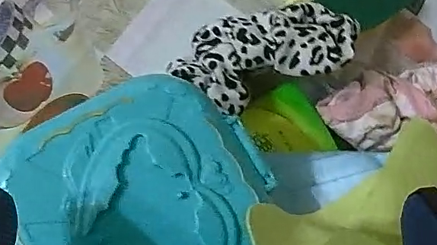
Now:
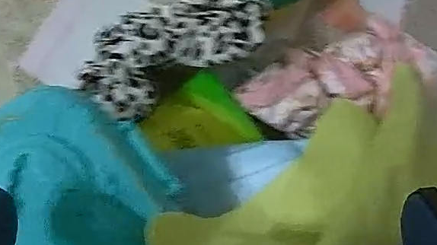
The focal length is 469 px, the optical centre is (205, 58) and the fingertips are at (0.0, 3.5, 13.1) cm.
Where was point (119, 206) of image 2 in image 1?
[220, 195]
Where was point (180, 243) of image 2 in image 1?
[273, 233]
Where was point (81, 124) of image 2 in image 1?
[193, 112]
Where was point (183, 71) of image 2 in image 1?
[272, 79]
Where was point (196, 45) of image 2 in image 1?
[293, 54]
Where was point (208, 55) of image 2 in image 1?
[304, 65]
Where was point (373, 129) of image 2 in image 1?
out of view
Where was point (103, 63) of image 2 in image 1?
[197, 62]
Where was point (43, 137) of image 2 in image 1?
[158, 121]
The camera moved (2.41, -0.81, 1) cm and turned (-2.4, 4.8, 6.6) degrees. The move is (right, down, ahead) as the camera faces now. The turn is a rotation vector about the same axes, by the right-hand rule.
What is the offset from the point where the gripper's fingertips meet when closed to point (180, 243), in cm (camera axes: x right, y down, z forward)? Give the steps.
Same point in image 1: (273, 233)
Lens distortion: too large to triangulate
Depth by eye ≈ 12.2 cm
Right of the camera ≈ -0.7 cm
Down from the camera ≈ 5.1 cm
From the fingertips = (right, down, depth) - fingertips = (-0.7, 5.1, 12.2) - (0.0, 3.5, 13.1) = (-0.7, 1.6, -0.9) cm
Between the fingers? maybe
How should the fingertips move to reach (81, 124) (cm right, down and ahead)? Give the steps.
Same point in image 1: (193, 112)
Lens distortion: small
Corrected for the turn = (193, 112) rotated by (2.4, -4.8, -6.6) degrees = (159, 96)
Shift in x = 159 - 81 = 78 px
Pixels from centre = 159 - 205 = -46 px
Depth = (focal length × move right - pixels from centre × move ahead) / shift = (469 × 2.41 - (-46) × 1) / 78 = (1130.29 - (-46)) / 78 = 1176.29 / 78 = 15.1 cm
Right of the camera = (x - centre x) × depth / focal length = (81 - 205) × 15.1 / 469 = -4.0 cm
Down from the camera = (y - centre y) × depth / focal length = (124 - 58) × 15.1 / 469 = 2.1 cm
From the fingertips = (right, down, depth) - fingertips = (-4.0, 2.1, 15.1) - (0.0, 3.5, 13.1) = (-4.0, -1.4, 2.0) cm
Between the fingers? no
